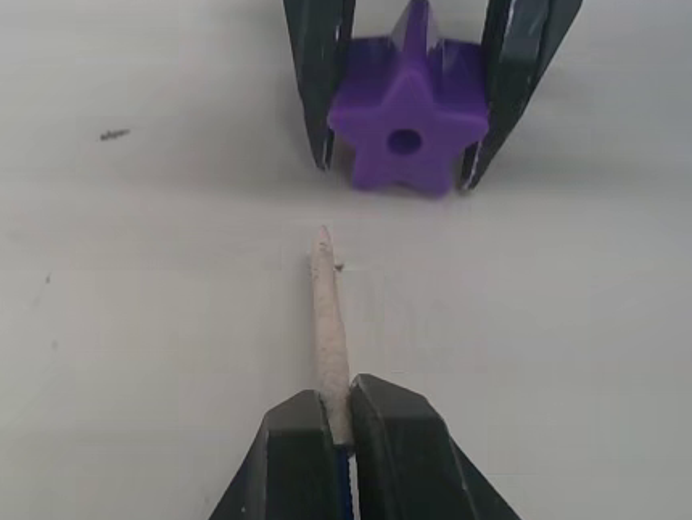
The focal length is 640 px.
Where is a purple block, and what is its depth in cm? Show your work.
Location: (409, 121)
Opposite edges: (338, 88), (485, 102)
Size in the image = √((485 − 338)² + (102 − 88)²) = 148 px
Real size ≈ 2.9 cm
Depth = focal length × real size / size in the image = 640 × 2.9 / 148 = 12.5 cm
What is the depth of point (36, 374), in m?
0.113
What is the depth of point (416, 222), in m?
0.134
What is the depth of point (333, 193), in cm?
13.8
